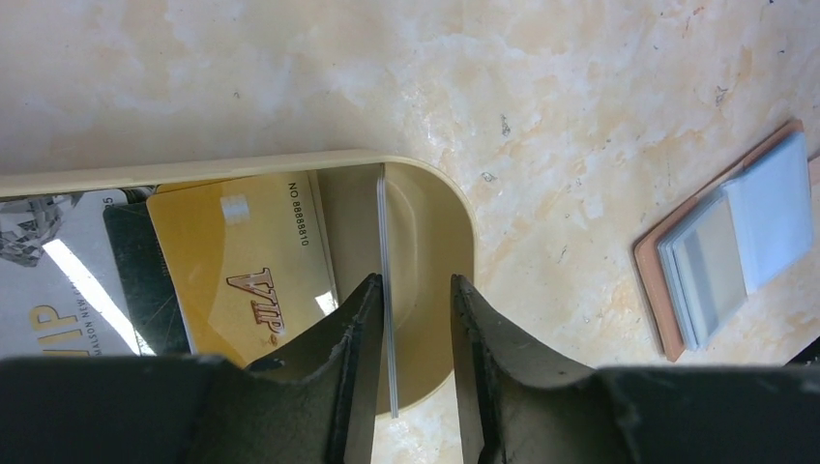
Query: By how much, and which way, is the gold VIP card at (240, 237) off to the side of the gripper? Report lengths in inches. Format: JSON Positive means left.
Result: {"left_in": 2.5}
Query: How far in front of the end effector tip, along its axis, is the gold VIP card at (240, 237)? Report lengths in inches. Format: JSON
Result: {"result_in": 0.6}
